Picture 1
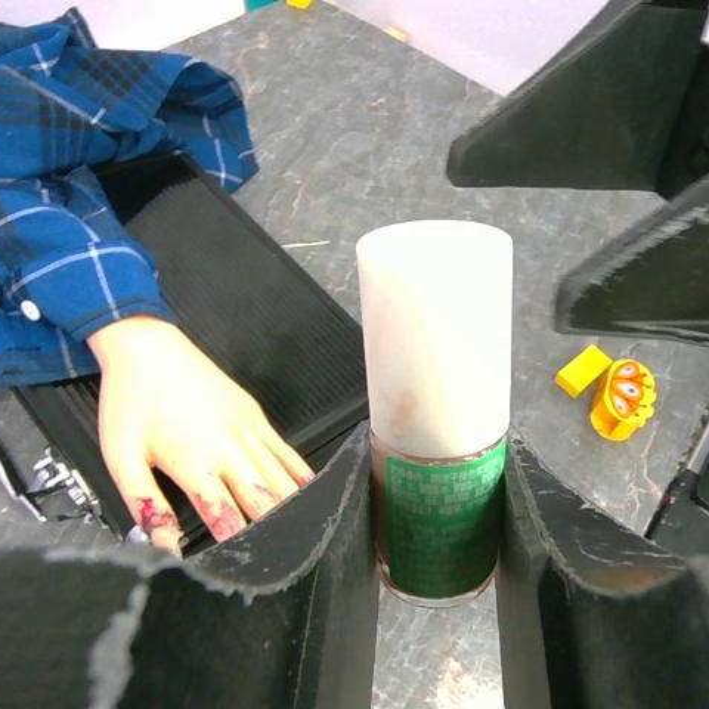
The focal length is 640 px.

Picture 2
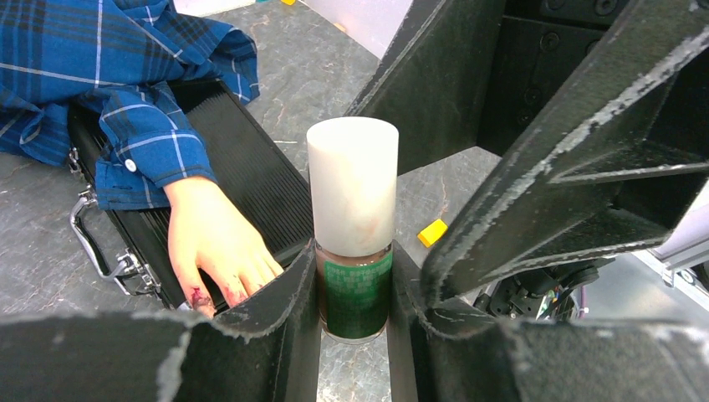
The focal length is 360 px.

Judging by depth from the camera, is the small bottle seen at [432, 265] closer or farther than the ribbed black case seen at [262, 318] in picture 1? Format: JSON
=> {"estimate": "closer"}
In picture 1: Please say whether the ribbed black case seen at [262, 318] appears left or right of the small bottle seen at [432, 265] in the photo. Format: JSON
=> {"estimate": "left"}
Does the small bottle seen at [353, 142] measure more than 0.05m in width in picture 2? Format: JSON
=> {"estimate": false}
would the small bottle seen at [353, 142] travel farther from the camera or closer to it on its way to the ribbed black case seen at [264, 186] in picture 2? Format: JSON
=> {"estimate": "farther"}
